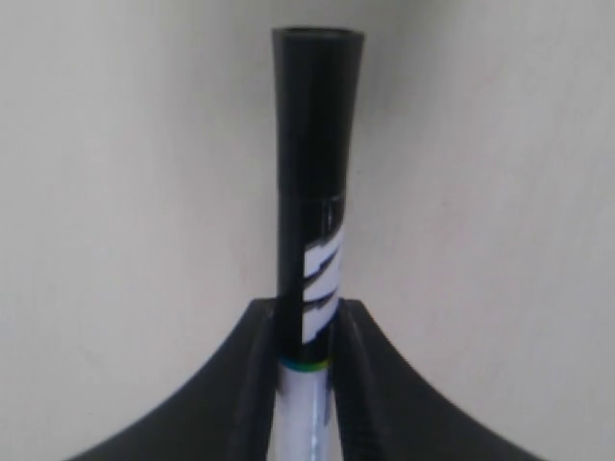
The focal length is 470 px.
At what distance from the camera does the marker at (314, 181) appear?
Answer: I'd say 8.3 centimetres.
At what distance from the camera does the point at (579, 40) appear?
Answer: I'd say 11.3 centimetres.
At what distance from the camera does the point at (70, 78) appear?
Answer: I'd say 14.1 centimetres.
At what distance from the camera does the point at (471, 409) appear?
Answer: I'd say 15.1 centimetres.
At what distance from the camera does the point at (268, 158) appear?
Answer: I'd say 13.8 centimetres.
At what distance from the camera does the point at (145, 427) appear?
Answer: I'd say 6.5 centimetres.
